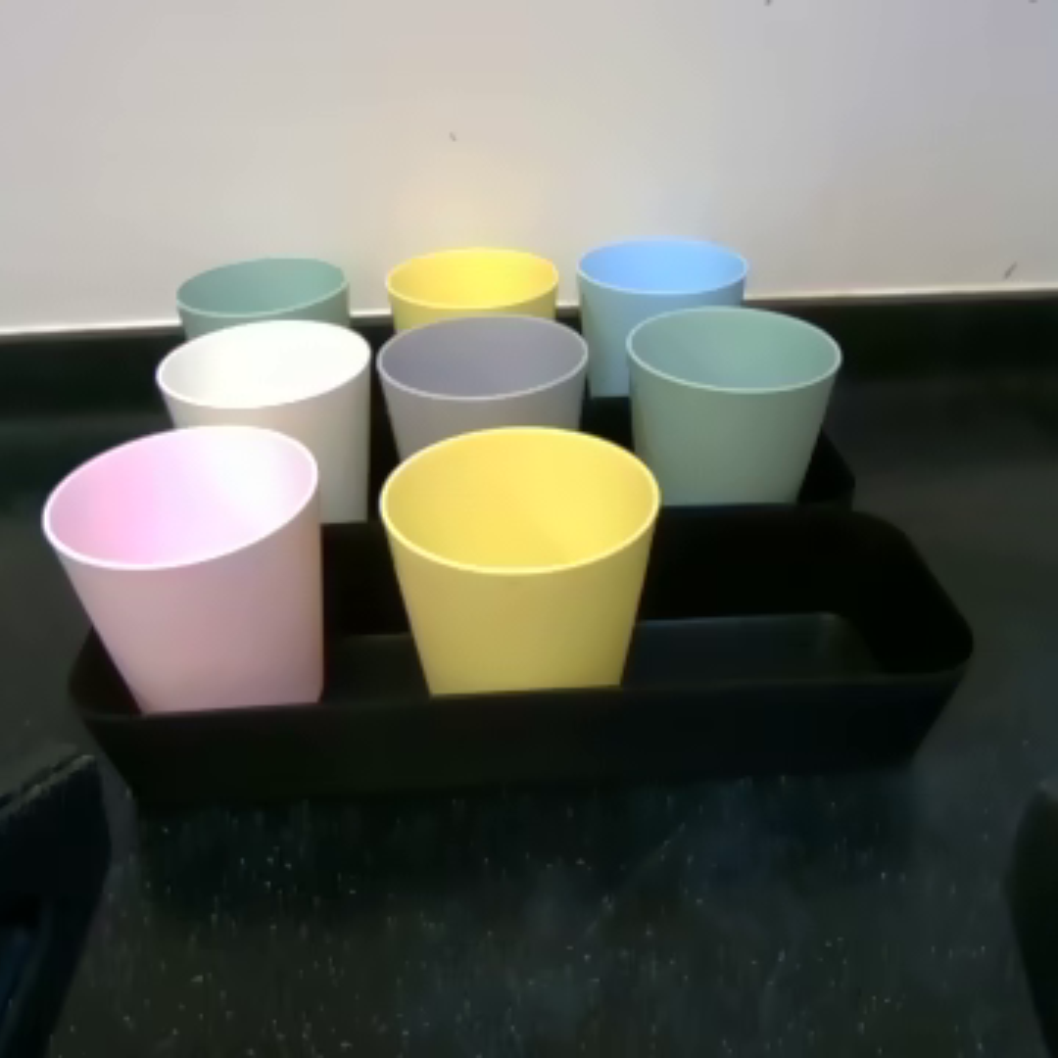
Sliding the camera sideways to centre the pink cup at (x=186, y=512), which way should it move, left or right?

left

Suppose the yellow cup at (x=518, y=509) and the pink cup at (x=186, y=512) switched positions. On which side of the yellow cup at (x=518, y=509) would the pink cup at (x=186, y=512) then be, right or left?

right

Could the gripper sweep through the whole right half of the photo and hit the part of the tray at (x=812, y=650)?

yes

To hold on to the part of the tray at (x=812, y=650) with a single half-width crop, which side should I cut away, left or right?

left

